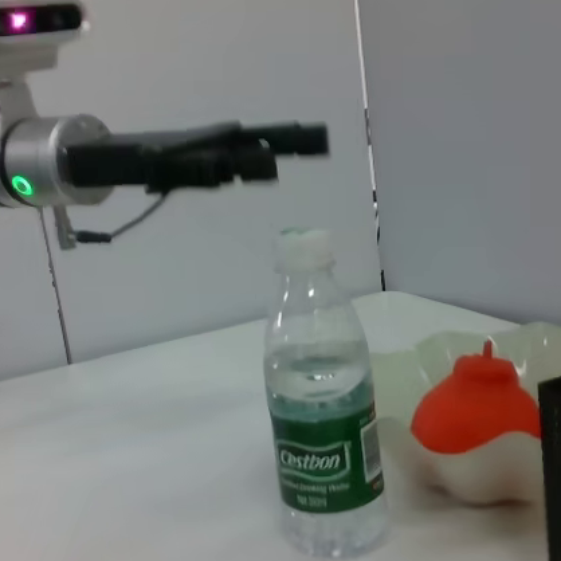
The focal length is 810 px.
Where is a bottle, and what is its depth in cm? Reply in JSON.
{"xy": [316, 361], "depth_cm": 43.3}
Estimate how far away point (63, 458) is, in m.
0.643
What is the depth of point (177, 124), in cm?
91.4
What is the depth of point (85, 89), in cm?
86.3
